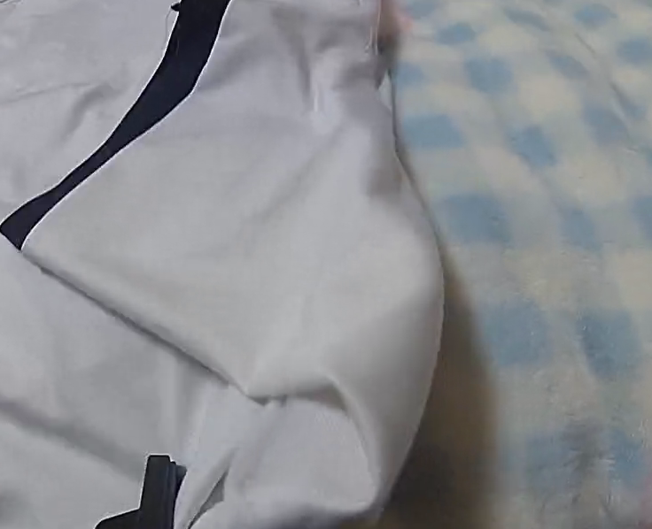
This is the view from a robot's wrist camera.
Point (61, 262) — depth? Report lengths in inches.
5.1 inches
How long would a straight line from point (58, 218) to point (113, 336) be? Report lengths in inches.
1.5 inches
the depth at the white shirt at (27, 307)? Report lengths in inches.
5.2 inches
